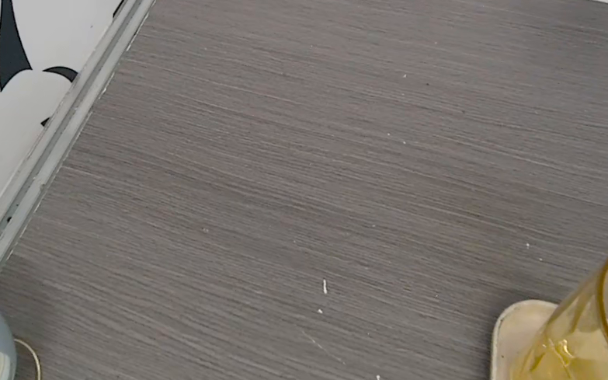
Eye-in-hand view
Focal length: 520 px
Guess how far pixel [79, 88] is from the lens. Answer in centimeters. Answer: It's 50 cm away.
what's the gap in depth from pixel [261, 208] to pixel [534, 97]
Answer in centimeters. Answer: About 8 cm further away.
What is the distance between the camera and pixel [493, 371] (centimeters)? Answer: I'd estimate 38 cm.
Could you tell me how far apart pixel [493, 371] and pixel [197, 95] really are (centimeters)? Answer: Somewhere around 31 cm.
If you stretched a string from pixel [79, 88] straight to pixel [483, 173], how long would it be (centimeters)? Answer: About 39 cm, straight-line.
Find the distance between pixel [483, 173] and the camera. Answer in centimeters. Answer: Approximately 46 cm.
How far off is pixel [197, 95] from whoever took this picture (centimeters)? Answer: The depth is 48 cm.
